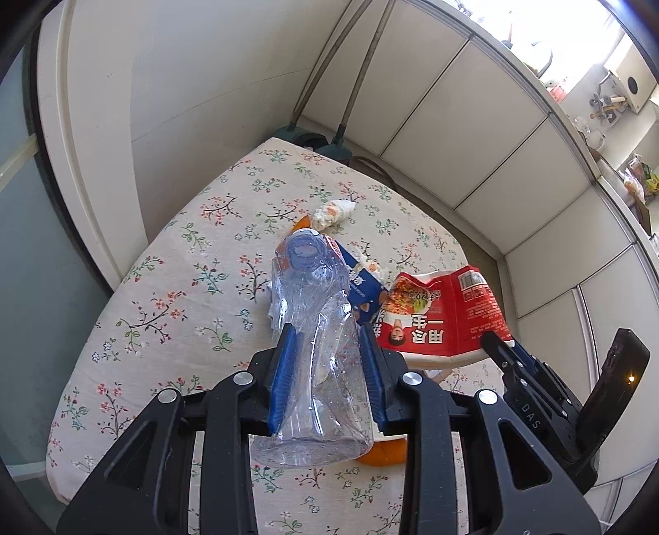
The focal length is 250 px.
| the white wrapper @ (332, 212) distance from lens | 33.1 centimeters |
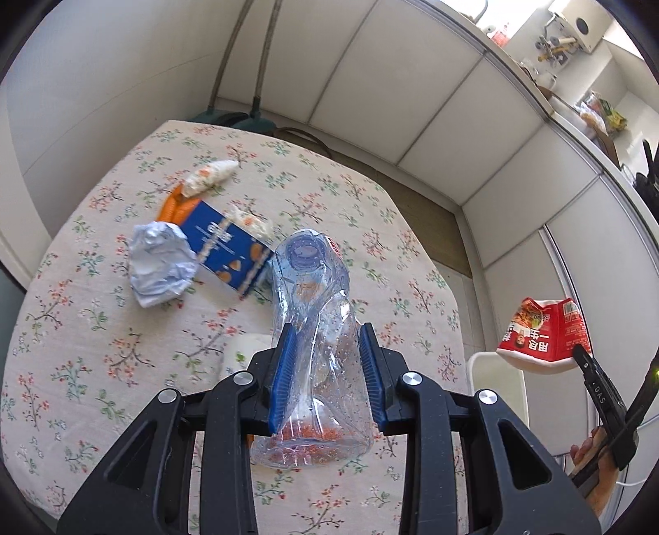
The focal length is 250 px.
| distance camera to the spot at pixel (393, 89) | 70.9 centimeters |
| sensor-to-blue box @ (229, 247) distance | 24.6 centimeters |
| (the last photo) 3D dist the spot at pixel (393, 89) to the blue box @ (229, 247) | 83.1 centimeters |
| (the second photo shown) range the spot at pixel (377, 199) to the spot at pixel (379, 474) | 42.6 centimeters |
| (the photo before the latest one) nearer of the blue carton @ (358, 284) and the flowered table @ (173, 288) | The flowered table |
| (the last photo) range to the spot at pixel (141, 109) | 38.0 centimeters |
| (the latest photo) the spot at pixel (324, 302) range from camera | 13.0 centimeters |
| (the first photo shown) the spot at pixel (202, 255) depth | 26.1 centimeters |
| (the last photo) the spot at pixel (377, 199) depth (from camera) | 44.5 centimeters |
